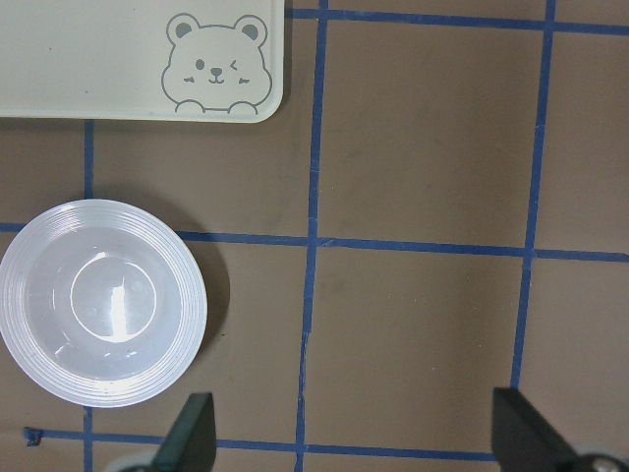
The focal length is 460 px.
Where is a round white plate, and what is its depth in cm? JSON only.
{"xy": [103, 302], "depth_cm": 50.5}
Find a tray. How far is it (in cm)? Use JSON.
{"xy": [119, 59], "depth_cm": 48.0}
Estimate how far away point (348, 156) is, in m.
0.492
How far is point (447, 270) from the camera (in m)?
0.505
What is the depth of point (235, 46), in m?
0.478
